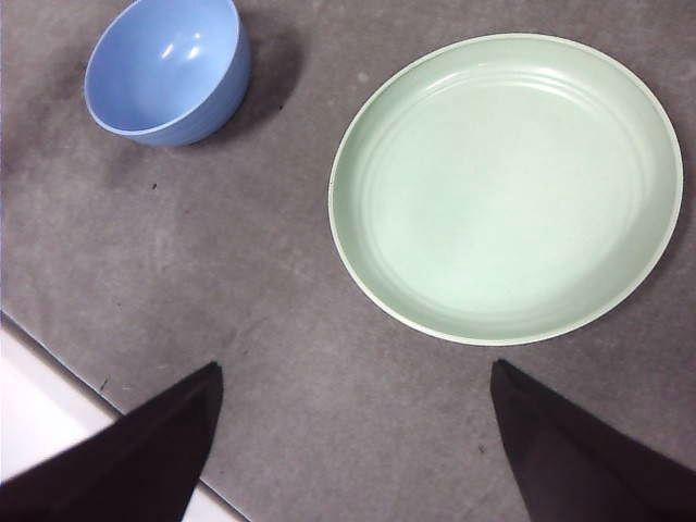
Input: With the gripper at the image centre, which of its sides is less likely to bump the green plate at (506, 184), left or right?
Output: left
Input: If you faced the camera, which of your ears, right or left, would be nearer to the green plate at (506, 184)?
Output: left
